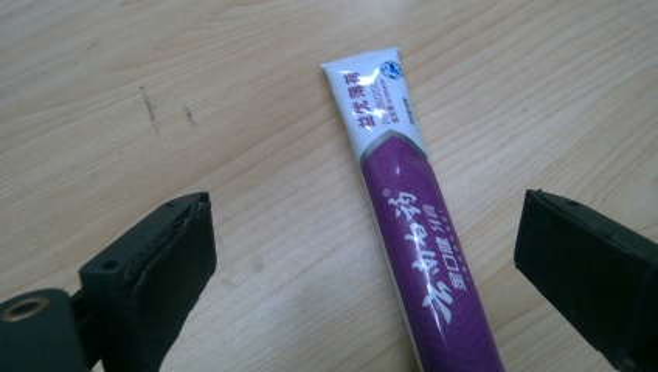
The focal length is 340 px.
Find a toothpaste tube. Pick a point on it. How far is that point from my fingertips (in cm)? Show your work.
Where the fingertips would meet: pixel (358, 208), depth: about 11.4 cm
Toothpaste tube: pixel (446, 320), depth: about 12.4 cm
Ahead = object depth - fingertip depth = 12.4 - 11.4 = 1.0 cm
Right of the fingertips: about 3.4 cm
Down from the fingertips: about 4.2 cm
Distance = sqrt(ahead^2 + right^2 + down^2) = sqrt(1.0^2 + 3.4^2 + 4.2^2) = 5.5 cm
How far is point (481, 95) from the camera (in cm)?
18.6
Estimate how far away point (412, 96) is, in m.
0.19
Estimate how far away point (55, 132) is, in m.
0.21
